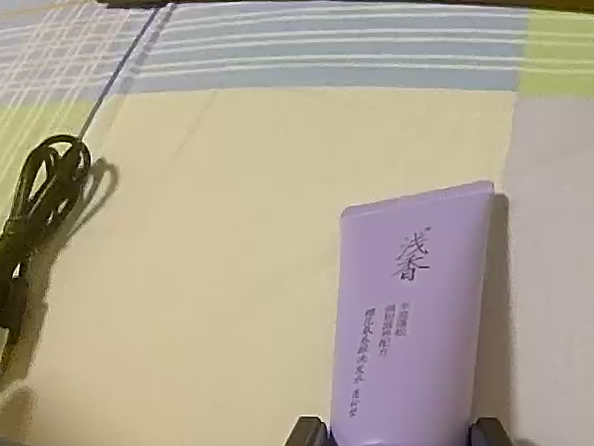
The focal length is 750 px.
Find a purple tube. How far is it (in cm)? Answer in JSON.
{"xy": [409, 254], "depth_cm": 16.9}
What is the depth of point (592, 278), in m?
0.19
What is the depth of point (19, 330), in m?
0.23
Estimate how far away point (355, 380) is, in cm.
14.7
